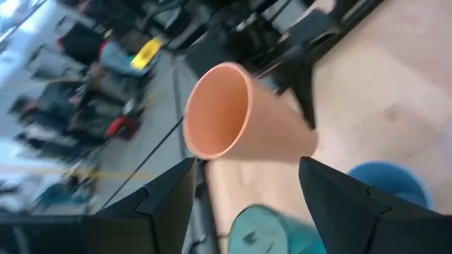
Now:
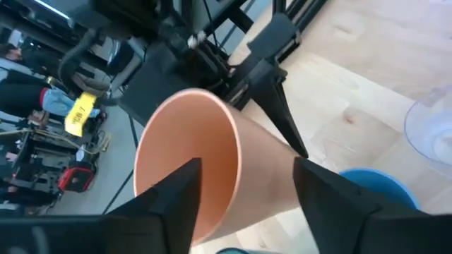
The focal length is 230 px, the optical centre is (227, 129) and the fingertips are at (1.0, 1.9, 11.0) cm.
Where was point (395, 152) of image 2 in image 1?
[433, 153]
